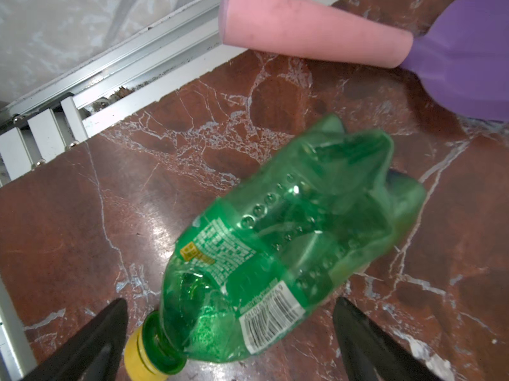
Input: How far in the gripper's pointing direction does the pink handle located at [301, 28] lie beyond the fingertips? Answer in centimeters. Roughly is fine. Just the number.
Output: 7
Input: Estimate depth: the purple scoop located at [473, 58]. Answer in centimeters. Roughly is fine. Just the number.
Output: 11
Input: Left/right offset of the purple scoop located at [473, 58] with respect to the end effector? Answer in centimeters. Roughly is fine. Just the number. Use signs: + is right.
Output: +13
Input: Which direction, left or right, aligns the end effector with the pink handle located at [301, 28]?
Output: right
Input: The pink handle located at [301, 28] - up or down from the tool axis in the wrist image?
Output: up
